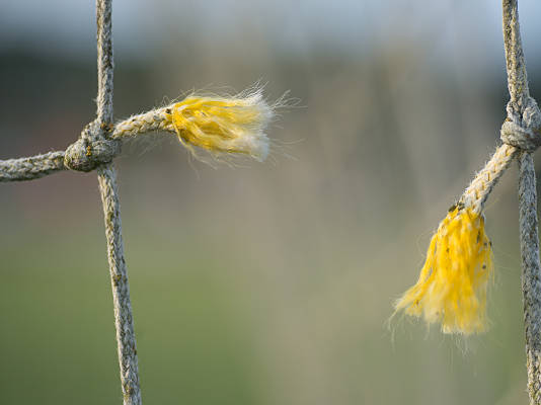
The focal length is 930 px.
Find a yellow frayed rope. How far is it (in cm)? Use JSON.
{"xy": [459, 260], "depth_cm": 19.5}
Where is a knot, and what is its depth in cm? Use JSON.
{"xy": [91, 149], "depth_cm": 22.8}
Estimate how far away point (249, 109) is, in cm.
20.9
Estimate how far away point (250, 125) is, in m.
0.210
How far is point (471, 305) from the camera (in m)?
0.197
